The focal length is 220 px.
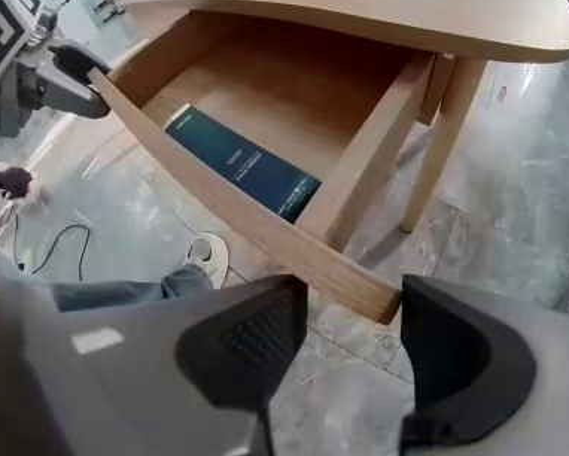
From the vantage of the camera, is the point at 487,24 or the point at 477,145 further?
the point at 477,145

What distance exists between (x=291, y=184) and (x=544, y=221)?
2.174ft

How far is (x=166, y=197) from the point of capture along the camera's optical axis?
684 mm

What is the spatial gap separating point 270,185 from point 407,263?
0.416 meters

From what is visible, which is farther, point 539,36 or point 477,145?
point 477,145

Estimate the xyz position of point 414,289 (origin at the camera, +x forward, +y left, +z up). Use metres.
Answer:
(0.075, -0.046, -0.025)

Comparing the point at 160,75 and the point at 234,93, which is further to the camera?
the point at 160,75

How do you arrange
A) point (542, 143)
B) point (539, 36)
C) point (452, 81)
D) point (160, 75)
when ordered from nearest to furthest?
1. point (539, 36)
2. point (452, 81)
3. point (160, 75)
4. point (542, 143)

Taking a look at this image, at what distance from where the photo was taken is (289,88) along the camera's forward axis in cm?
17.0

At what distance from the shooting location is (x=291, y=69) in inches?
6.90

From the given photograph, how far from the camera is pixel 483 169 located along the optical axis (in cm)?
41.7

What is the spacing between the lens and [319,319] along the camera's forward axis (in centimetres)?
47.0

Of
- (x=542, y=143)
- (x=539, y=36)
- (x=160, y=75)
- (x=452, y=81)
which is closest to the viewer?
(x=539, y=36)

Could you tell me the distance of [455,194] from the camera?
0.433 m

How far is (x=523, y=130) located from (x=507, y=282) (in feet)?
1.597

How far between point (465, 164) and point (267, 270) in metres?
0.562

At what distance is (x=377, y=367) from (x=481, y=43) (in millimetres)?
526

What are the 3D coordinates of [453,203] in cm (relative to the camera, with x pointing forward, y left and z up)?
(43.0, -39.2, 3.9)

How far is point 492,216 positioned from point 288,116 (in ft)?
1.771

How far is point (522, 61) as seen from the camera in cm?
6.2

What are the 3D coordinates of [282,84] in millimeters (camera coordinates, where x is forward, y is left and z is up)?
(174, 8, 123)

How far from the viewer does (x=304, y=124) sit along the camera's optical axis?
6.17 inches

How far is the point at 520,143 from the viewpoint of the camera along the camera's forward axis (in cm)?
38.5
